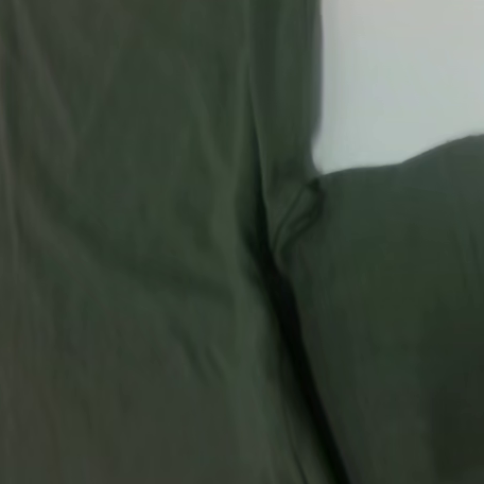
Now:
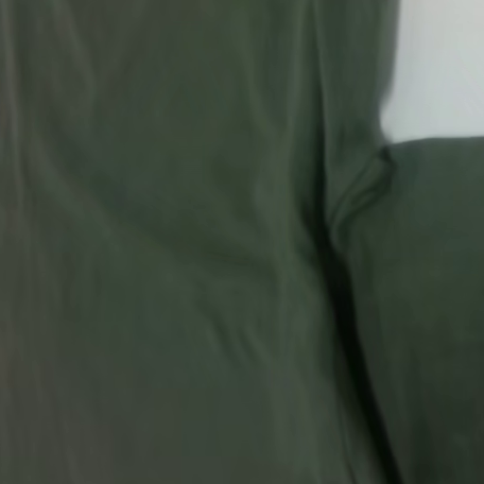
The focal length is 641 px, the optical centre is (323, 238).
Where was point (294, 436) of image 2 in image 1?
[252, 438]
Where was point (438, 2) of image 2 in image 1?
[352, 51]
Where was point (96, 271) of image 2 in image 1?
[81, 303]
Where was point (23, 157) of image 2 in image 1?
[16, 204]
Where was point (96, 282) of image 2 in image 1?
[81, 313]
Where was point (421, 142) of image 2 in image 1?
[344, 172]
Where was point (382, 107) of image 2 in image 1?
[313, 143]
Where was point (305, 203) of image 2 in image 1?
[249, 231]
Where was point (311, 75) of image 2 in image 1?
[250, 120]
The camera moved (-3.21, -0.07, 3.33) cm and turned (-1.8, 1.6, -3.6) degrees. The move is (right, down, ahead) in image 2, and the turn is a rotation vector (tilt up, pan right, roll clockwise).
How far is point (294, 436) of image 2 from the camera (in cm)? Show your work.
In image 1: (252, 438)
Lens distortion: small
Without the rotation = (252, 438) rotated by (1.8, -1.6, 3.6) degrees = (223, 411)
Disparity in x = 223 - 294 = -71 px
Pixels from centre = 223 - 323 = -100 px
Depth = (focal length * move right - pixels from centre * move ahead) / disparity = (641 * (-3.21) - (-100) * 3.33) / (-71) = (-2057.61 - (-333)) / (-71) = -1724.61 / (-71) = 24.3 cm
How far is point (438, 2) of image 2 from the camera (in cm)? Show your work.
In image 1: (352, 51)
Lens distortion: small
Without the rotation = (352, 51) rotated by (1.8, -1.6, 3.6) degrees = (347, 31)
Disparity in x = 347 - 438 = -91 px
Pixels from centre = 347 - 323 = 24 px
Depth = (focal length * move right - pixels from centre * move ahead) / disparity = (641 * (-3.21) - 24 * 3.33) / (-91) = (-2057.61 - 79.92) / (-91) = -2137.53 / (-91) = 23.5 cm
